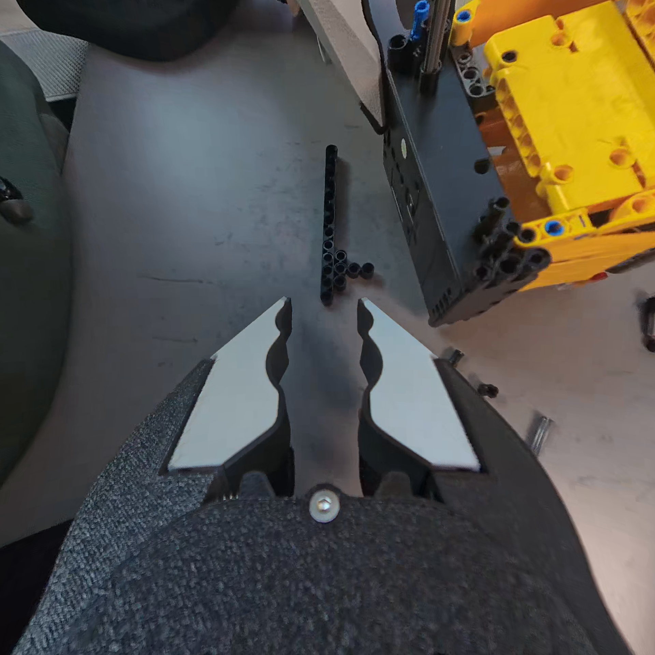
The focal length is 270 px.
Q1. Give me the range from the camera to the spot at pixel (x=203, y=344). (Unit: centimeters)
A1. Roughly 16.6 centimeters.

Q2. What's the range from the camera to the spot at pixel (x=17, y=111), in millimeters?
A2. Roughly 169 millimeters.

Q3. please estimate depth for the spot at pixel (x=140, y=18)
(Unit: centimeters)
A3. Roughly 18.7 centimeters.

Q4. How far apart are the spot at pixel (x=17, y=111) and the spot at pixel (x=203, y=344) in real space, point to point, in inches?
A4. Roughly 7.2 inches.

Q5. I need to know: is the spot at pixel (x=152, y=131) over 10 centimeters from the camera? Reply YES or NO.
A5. YES.

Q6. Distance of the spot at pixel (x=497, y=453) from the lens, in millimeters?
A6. Roughly 65 millimeters.

